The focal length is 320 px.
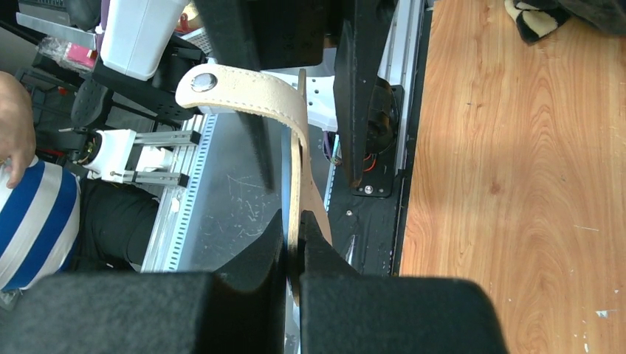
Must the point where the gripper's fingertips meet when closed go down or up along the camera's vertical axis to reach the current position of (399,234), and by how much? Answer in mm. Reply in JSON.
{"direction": "down", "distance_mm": 71}

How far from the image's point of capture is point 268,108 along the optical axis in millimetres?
100

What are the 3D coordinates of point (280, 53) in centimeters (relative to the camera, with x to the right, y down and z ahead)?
(-1.6, -6.5, 16.9)

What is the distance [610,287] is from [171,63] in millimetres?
577

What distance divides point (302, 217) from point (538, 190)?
0.410 meters

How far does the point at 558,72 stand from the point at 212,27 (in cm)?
50.2

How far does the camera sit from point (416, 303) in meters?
0.032

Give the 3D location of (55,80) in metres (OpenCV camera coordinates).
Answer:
(-2.557, -0.958, 3.160)

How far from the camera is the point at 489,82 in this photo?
0.479 meters

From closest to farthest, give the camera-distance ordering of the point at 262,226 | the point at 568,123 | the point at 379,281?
1. the point at 379,281
2. the point at 568,123
3. the point at 262,226

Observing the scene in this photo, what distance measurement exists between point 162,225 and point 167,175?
0.398 ft

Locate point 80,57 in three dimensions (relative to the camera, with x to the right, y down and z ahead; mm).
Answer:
(-2115, -1079, 2890)

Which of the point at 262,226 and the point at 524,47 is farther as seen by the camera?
the point at 262,226

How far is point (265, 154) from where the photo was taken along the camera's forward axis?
14.3cm

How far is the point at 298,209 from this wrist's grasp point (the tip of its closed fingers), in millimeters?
38

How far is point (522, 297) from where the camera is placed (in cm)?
38.4

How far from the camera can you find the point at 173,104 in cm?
40.4

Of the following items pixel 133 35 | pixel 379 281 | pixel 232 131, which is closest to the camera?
pixel 379 281

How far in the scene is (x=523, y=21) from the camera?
0.466m

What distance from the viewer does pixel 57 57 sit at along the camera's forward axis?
2.886m

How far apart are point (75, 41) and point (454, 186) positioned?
598mm

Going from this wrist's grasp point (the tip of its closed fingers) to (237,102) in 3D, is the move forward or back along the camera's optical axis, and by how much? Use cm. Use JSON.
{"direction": "back", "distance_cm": 4.9}

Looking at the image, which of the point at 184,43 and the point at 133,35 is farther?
the point at 184,43

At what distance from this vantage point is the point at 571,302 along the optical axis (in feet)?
1.184

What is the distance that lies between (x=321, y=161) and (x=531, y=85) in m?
0.342

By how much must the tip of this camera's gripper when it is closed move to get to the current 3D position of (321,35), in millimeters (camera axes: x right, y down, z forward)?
(12, -92, 15)

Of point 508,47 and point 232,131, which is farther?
point 232,131
